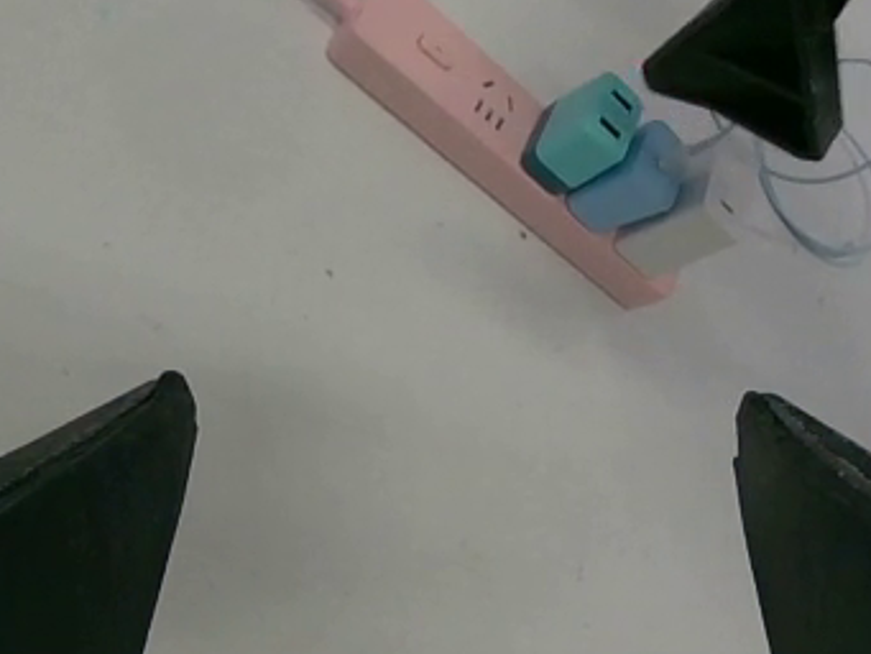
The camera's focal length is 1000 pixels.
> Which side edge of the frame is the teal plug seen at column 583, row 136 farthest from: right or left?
left
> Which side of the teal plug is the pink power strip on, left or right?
left
